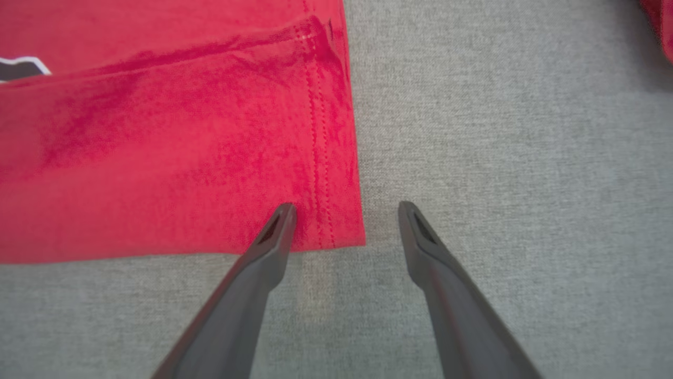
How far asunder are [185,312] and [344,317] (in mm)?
67

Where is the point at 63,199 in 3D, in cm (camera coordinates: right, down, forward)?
(-12.4, 0.5, 11.2)

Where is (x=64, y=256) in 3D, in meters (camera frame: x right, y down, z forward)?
(-0.120, 0.030, 0.109)

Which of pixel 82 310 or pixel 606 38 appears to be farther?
pixel 606 38

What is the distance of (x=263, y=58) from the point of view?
0.119 m

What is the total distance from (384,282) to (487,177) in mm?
65

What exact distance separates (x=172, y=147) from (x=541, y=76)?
177 mm

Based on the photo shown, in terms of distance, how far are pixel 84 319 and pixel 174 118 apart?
3.79 inches

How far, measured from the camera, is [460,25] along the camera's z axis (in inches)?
5.00

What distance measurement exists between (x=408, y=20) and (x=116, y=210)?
0.534ft

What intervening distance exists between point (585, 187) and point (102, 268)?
218 mm

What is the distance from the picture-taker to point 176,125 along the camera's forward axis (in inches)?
4.58

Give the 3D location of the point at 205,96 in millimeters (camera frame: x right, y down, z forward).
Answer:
(-60, -42, 118)

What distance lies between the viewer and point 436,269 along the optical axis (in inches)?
2.90

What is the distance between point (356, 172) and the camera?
114 millimetres

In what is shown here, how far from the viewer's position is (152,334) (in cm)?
10.7

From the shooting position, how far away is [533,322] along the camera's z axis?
0.109 m

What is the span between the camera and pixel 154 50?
0.392ft

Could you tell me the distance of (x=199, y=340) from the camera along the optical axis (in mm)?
57
